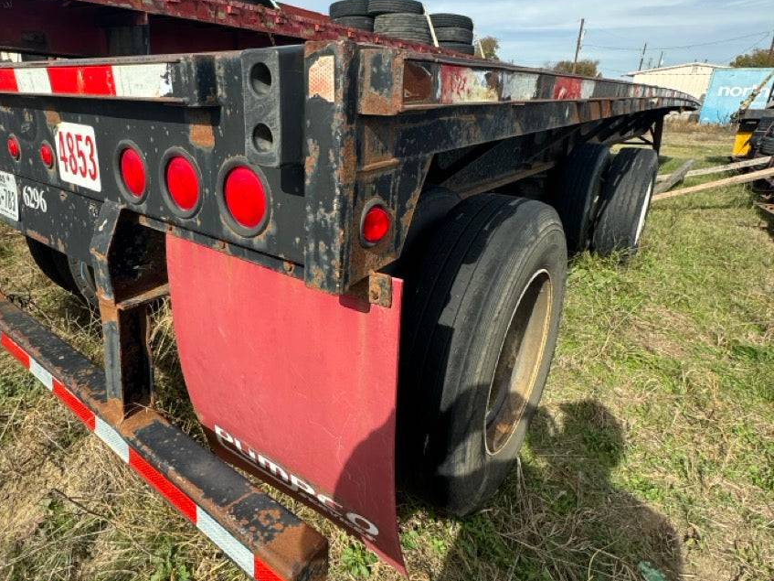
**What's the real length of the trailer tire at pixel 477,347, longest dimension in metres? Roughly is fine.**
1.0 m

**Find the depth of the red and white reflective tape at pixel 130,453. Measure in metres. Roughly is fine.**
1.7 m

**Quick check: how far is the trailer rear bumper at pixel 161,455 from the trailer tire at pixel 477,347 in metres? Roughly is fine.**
0.9 m

